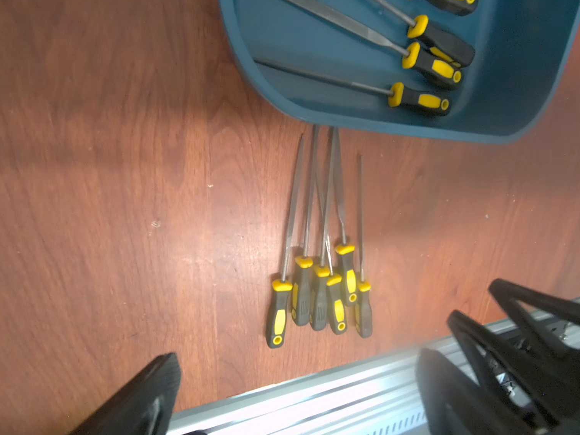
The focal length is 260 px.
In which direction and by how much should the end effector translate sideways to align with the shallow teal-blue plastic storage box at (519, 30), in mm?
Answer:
Right: 181 mm
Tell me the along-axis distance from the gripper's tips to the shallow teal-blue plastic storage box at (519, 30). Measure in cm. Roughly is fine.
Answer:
Roughly 19 cm
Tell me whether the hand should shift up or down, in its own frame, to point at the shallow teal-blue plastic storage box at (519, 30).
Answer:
Up
